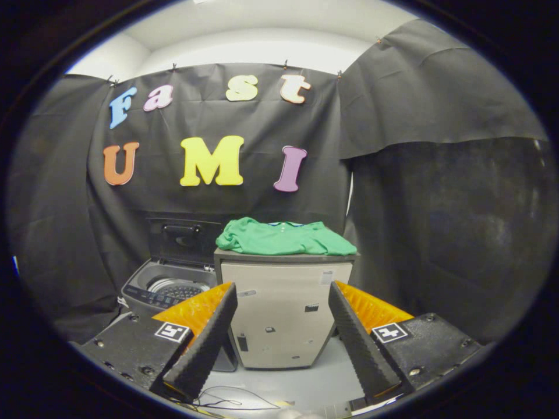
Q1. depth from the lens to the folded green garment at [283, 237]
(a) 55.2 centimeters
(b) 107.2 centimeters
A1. (a)

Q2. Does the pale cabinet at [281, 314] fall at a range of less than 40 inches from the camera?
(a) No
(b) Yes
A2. (b)

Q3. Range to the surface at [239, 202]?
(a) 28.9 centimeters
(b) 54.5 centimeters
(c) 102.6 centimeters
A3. (c)

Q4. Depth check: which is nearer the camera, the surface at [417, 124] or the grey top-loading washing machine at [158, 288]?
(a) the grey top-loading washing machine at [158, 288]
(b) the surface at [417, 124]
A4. (b)

